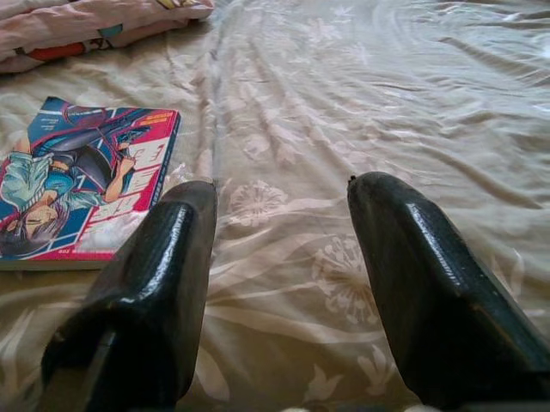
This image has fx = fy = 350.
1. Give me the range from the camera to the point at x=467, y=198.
That's 33.4 centimetres.
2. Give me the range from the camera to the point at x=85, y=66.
That's 43.5 centimetres.
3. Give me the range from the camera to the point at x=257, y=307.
That's 25.7 centimetres.
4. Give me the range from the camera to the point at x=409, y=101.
That's 44.6 centimetres.
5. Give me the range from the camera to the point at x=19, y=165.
That's 30.7 centimetres.
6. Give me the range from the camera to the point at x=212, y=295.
That's 25.8 centimetres.
